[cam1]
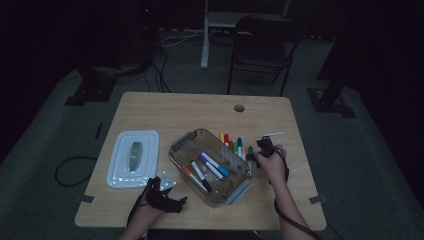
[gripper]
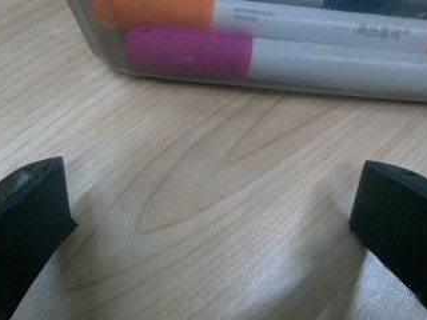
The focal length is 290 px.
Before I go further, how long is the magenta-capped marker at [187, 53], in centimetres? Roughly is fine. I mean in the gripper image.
5
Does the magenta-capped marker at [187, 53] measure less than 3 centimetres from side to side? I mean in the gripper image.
yes
